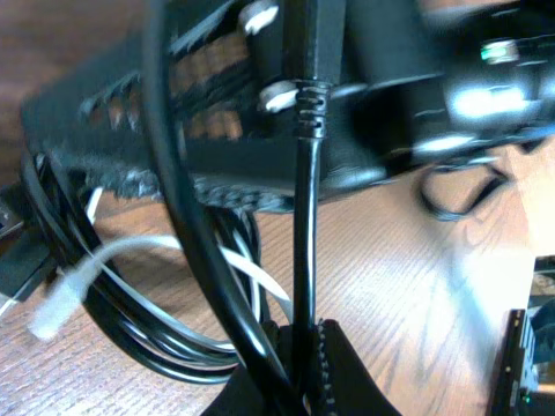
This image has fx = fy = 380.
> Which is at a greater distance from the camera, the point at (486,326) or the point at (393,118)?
point at (486,326)
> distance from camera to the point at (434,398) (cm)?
35.5
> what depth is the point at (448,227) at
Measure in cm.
46.9
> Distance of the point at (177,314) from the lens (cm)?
18.2
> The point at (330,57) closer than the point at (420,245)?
Yes.
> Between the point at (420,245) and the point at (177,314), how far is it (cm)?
29.5
